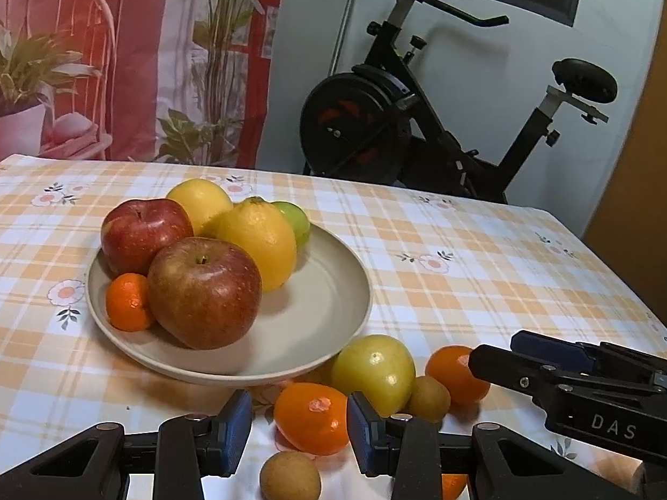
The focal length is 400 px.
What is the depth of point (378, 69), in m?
1.178
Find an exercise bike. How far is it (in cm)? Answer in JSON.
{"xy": [357, 117], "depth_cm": 129.2}
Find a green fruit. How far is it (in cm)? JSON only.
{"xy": [375, 366], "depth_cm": 20.2}
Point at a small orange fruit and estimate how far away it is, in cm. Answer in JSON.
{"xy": [127, 308], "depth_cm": 22.0}
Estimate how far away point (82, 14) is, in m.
0.448
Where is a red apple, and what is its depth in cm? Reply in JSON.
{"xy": [202, 282], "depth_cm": 20.1}
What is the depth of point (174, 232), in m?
0.241
